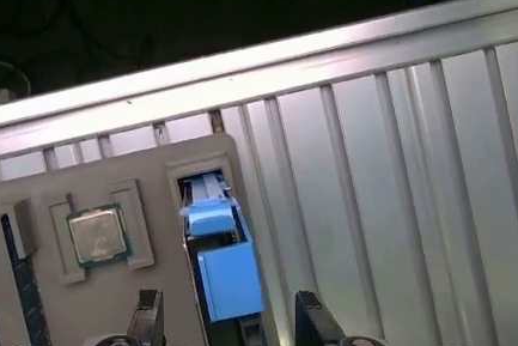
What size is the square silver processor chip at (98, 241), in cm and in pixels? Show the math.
True span ≈ 3.4 cm
Edges: (91, 209), (103, 260)
Span in pixels = sqrt((103 - 91)^2 + (260 - 209)^2) = 52 px
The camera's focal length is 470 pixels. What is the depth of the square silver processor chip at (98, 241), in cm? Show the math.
Depth = focal length * true span / span in pixels = 470 * 3.4 / 52 = 30.7 cm
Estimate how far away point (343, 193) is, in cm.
33.5
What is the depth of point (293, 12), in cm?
115.5
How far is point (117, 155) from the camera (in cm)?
32.9
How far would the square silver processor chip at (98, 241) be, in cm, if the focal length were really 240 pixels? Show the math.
Depth = focal length * true span / span in pixels = 240 * 3.4 / 52 = 15.7 cm
